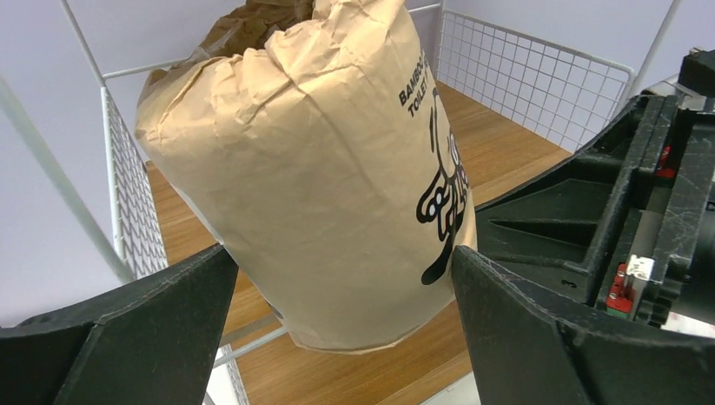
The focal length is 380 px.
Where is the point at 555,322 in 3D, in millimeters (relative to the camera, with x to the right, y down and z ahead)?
(40, 24, 75)

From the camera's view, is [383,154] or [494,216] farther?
[494,216]

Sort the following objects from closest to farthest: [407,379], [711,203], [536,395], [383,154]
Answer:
[536,395] < [383,154] < [711,203] < [407,379]

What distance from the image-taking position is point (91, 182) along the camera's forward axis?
38.0 centimetres

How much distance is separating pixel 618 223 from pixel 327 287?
11.6 cm

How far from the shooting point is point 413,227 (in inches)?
4.67

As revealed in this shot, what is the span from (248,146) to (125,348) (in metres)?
0.05

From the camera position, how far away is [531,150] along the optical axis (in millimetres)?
292

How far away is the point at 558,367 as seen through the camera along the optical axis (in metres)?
0.07

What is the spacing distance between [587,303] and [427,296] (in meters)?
0.06

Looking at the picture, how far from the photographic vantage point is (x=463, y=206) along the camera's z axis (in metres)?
0.14

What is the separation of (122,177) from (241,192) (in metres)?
0.13

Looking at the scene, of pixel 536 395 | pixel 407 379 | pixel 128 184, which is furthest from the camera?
pixel 407 379

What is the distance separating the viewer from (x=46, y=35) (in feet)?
0.96

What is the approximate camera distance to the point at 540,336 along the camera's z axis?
0.08 meters

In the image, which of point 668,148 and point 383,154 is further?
point 668,148

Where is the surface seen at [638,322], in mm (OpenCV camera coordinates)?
(98, 42, 130)

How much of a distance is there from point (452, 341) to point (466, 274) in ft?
1.11

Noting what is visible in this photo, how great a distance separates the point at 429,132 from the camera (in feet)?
0.37

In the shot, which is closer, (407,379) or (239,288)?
(239,288)

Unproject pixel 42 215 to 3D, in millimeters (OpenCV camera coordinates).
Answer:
(-331, 13, 388)

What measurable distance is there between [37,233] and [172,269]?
41.3 centimetres

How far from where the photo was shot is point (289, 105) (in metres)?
0.09
